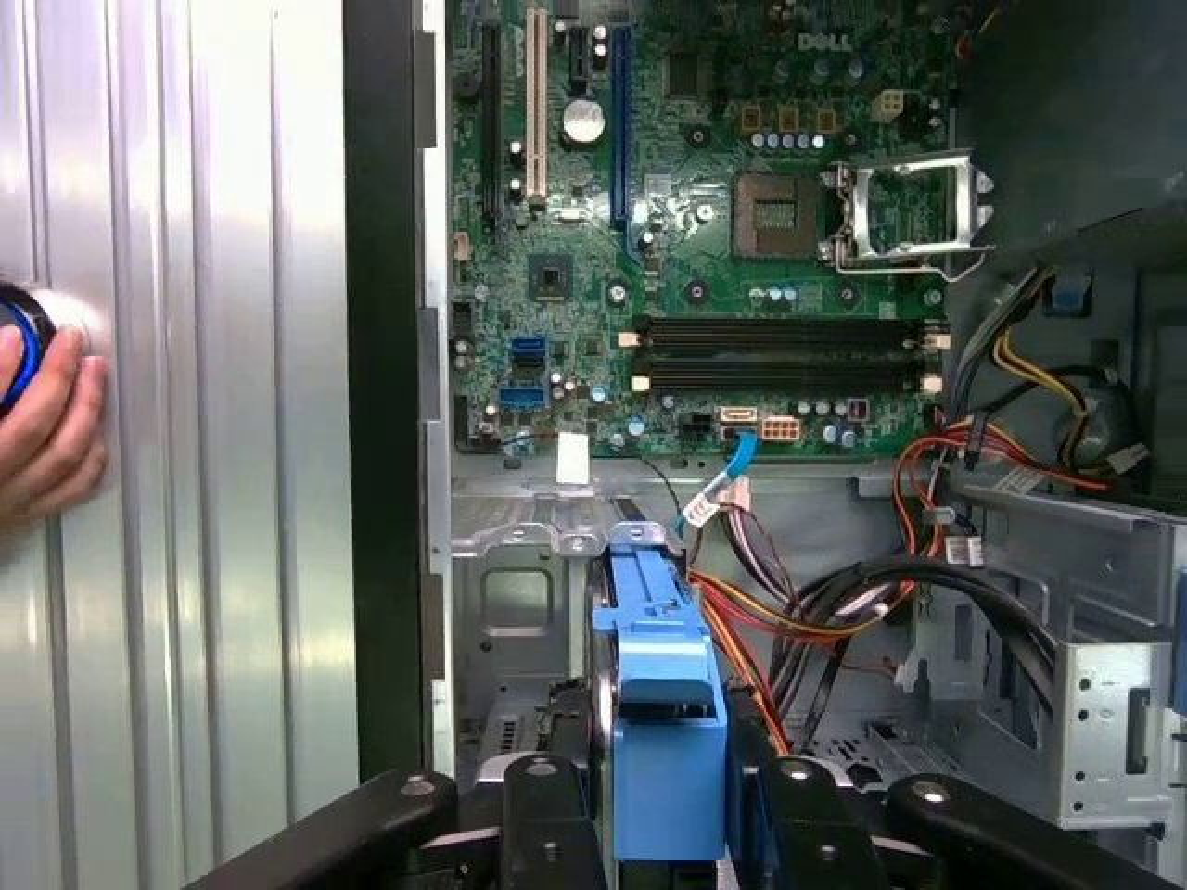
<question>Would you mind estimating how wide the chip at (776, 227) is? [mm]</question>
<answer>41</answer>
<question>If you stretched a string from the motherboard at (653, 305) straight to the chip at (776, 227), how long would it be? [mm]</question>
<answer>71</answer>
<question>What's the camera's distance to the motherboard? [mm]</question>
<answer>356</answer>
